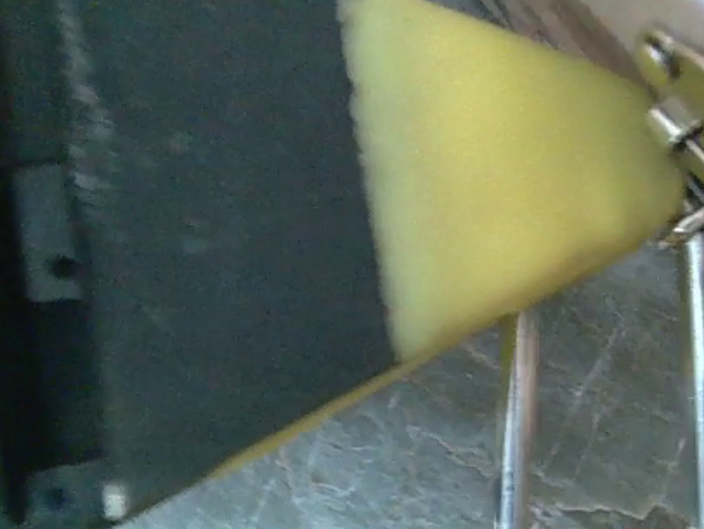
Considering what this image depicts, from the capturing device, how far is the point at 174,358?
0.064 m

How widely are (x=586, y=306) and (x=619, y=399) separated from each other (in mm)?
20

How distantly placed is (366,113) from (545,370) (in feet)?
0.304

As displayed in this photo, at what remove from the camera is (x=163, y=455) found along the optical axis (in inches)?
2.50

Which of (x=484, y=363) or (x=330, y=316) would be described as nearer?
(x=330, y=316)

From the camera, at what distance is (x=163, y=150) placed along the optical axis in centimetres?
6.6

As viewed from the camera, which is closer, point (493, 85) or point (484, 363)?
point (493, 85)

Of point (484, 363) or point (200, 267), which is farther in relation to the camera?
point (484, 363)

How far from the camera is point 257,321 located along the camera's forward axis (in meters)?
0.063

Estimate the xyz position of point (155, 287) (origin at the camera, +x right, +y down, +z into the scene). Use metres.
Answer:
(-0.018, 0.002, 0.065)

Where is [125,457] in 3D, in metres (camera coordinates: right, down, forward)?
(-0.021, 0.018, 0.064)

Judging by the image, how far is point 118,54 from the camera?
6.7 cm

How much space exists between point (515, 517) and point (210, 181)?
50 mm

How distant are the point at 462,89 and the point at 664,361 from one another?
0.088 meters

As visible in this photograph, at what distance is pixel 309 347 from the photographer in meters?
0.062

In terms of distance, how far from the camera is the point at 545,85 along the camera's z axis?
0.222 ft

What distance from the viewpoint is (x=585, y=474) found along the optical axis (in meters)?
0.129

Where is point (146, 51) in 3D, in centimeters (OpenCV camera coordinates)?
(-1.9, -2.0, 6.7)

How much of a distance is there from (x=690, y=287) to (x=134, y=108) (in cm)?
6.1

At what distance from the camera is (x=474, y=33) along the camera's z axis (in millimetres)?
66
